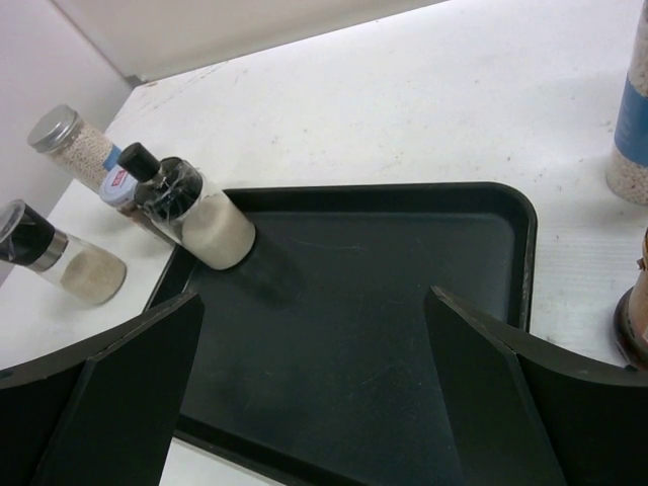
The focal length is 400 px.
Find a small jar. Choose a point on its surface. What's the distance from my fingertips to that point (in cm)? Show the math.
Where the fingertips would meet: at (312, 298), depth ≈ 14.9 cm
Small jar: at (82, 268), depth ≈ 43.2 cm
Forward = object depth − fingertip depth = 43.2 − 14.9 = 28.3 cm
Right of the fingertips ≈ -26.2 cm
Down from the fingertips ≈ 0.5 cm
Distance = √(forward² + right² + down²) = √(28.3² + (-26.2)² + 0.5²) = 38.6 cm
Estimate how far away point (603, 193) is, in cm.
28.9
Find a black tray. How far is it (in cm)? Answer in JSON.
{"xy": [314, 387], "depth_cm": 30.3}
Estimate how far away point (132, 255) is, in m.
0.493
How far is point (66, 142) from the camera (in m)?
0.418
